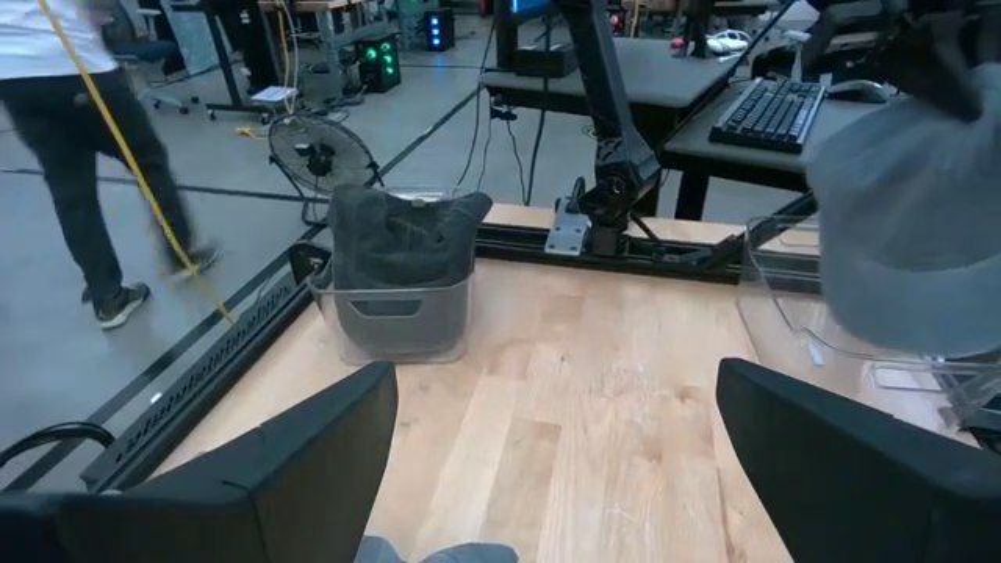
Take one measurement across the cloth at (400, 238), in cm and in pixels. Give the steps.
True size ≈ 15.9 cm
Edges: (333, 238), (474, 238)
Apparent size = 474 − 333 = 141 px
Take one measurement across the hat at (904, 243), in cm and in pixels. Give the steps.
True size ≈ 20.0 cm
Edges: (904, 97), (904, 351)
Apparent size = 351 − 97 = 254 px
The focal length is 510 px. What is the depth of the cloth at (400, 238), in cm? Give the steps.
Distance = focal length × true size ÷ apparent size = 510 × 15.9 ÷ 141 = 57.5 cm
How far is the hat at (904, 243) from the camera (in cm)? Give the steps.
Distance = focal length × true size ÷ apparent size = 510 × 20.0 ÷ 254 = 40.2 cm
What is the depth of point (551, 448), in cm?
46.8
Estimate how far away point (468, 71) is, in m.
5.533
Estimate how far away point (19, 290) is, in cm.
229.2
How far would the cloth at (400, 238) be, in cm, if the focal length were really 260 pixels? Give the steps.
Distance = focal length × true size ÷ apparent size = 260 × 15.9 ÷ 141 = 29.3 cm
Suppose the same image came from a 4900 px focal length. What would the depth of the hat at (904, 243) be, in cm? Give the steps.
Distance = focal length × true size ÷ apparent size = 4900 × 20.0 ÷ 254 = 385.8 cm
